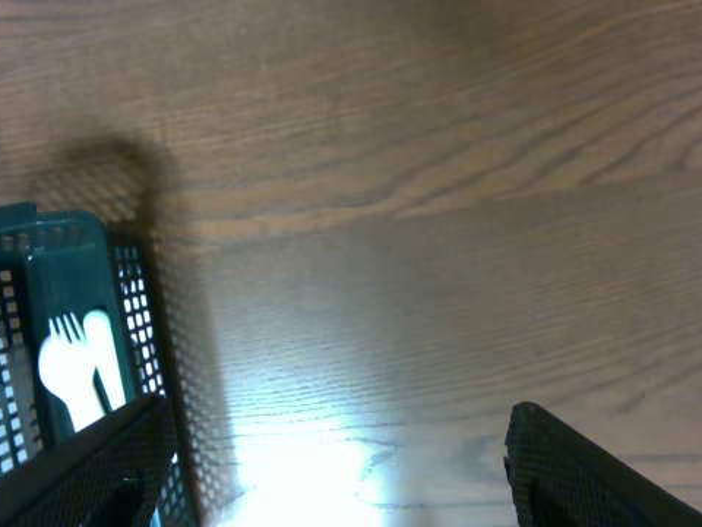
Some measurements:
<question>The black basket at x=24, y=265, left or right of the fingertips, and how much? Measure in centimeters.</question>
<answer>25.1 centimetres to the left</answer>
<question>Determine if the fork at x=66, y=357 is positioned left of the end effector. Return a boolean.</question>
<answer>True</answer>
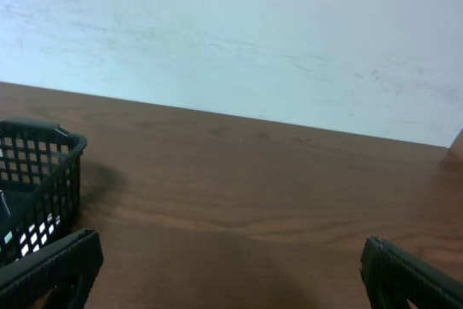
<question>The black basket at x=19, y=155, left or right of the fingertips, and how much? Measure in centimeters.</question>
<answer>23.6 centimetres to the left</answer>
